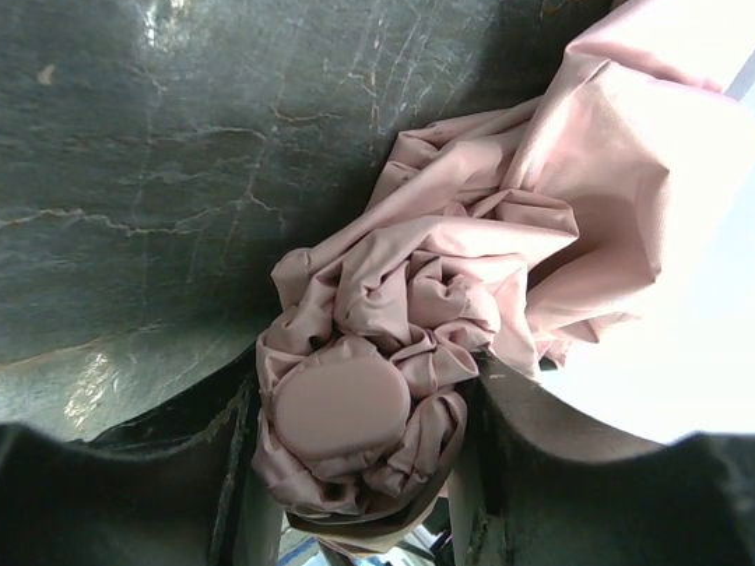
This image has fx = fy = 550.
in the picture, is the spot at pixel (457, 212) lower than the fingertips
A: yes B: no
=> B
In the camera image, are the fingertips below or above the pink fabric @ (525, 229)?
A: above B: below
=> B
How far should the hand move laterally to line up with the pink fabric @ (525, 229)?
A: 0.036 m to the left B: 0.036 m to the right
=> B
